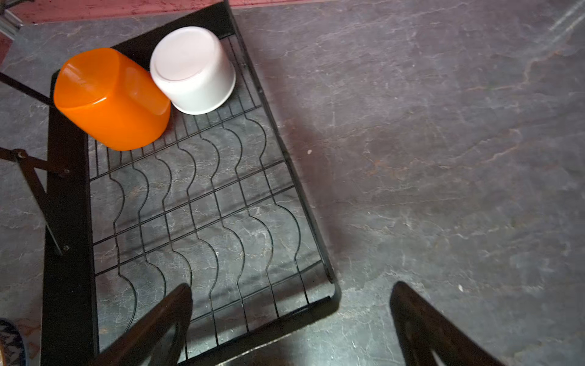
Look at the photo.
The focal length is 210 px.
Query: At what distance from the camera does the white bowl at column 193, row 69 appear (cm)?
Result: 26.4 cm
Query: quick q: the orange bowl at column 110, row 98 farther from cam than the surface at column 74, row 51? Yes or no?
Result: No
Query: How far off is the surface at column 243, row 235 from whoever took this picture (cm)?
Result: 27.5 cm
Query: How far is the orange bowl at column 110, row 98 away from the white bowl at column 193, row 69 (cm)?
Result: 9.8 cm
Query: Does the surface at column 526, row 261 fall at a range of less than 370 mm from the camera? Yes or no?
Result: Yes
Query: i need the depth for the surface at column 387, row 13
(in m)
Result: 0.352 m
